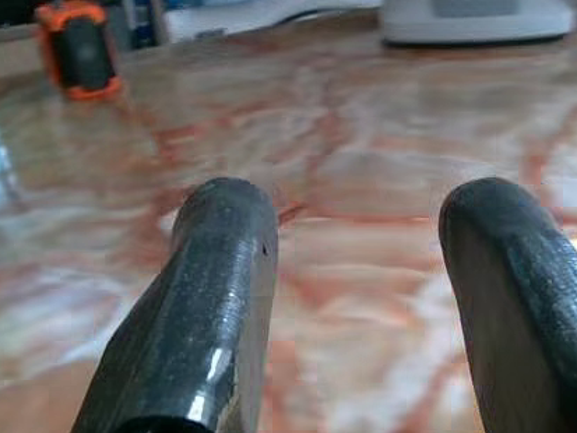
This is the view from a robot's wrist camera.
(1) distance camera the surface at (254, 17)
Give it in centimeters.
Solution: 103.7 centimeters.
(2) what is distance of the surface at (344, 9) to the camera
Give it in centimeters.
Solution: Its depth is about 109.1 centimeters.
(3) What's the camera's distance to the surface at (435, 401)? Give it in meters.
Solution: Looks like 0.224 meters.
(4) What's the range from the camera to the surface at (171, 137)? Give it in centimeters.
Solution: Somewhere near 49.8 centimeters.
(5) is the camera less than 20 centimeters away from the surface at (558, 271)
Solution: yes
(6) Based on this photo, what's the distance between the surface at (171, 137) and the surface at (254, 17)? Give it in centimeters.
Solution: It's about 61.9 centimeters.
